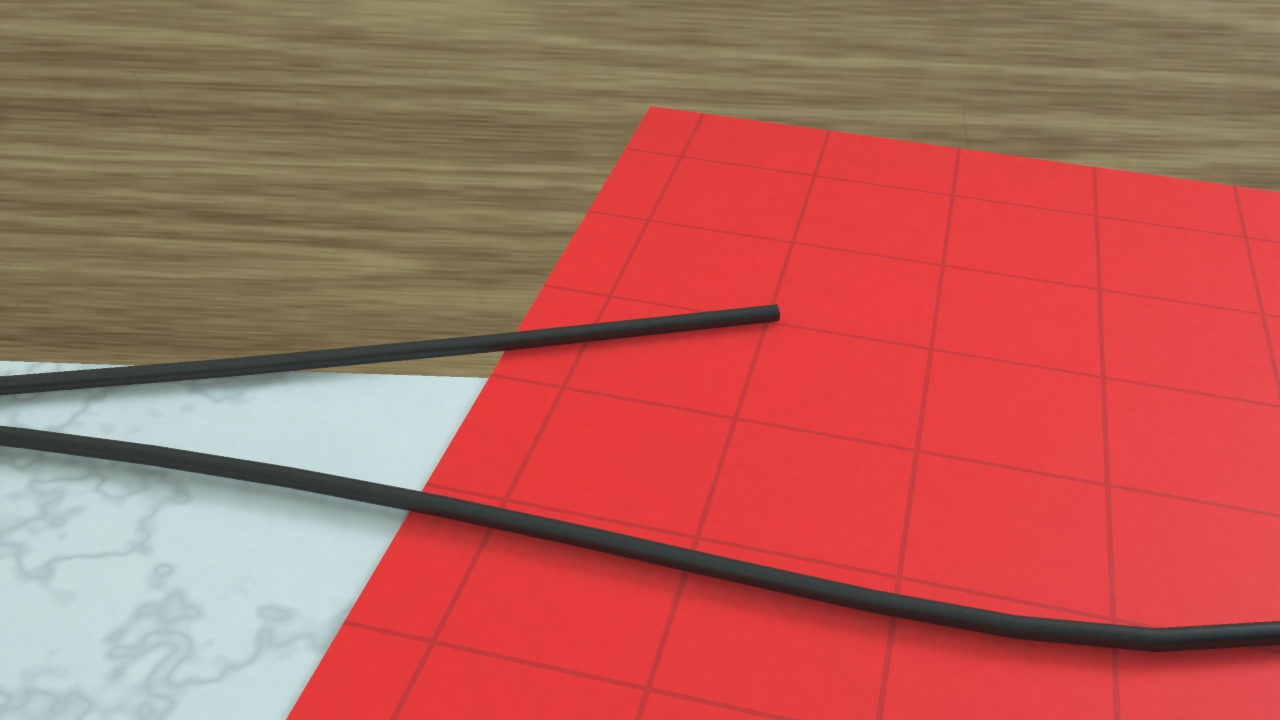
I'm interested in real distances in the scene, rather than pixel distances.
The estimated distance from the point at (775, 334) to the point at (229, 361) is 10 cm.
Measured in 3D, the distance from the point at (576, 534) to the point at (656, 330) is 6 cm.
From the lens, the point at (878, 51) is about 58 cm away.
Seen from the camera, the point at (229, 361) lies at a depth of 23 cm.
As the crow flies, the point at (878, 51) to the point at (27, 439) is 44 cm.
The camera depth at the point at (775, 334) is 25 cm.
Looking at the point at (230, 352) and the point at (27, 439), what sits nearer the lens is the point at (27, 439).
As for the point at (656, 330) and the point at (576, 534), the farther away is the point at (656, 330).
